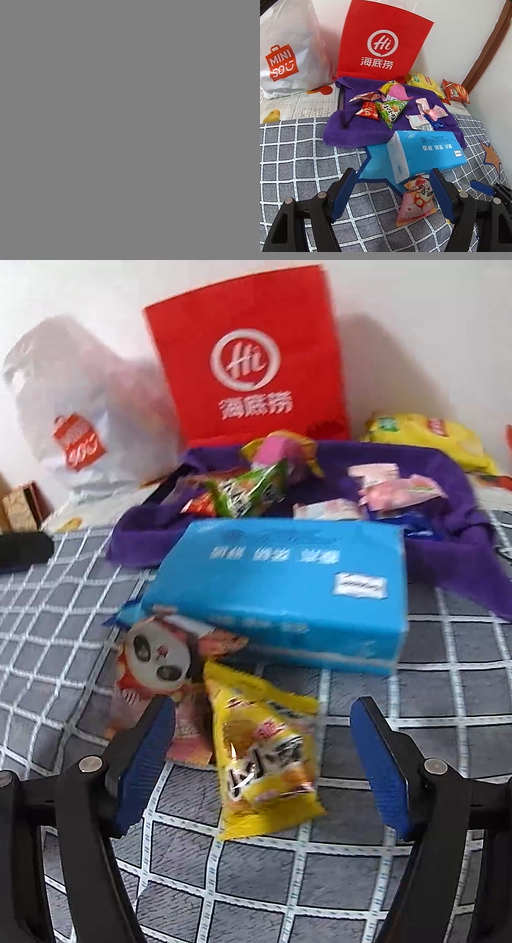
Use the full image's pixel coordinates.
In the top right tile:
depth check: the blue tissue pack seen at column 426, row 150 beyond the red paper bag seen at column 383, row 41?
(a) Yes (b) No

b

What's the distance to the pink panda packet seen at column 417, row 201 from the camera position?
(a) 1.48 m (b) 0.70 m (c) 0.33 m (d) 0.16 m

d

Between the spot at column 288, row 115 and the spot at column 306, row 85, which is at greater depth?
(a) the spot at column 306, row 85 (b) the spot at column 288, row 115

a

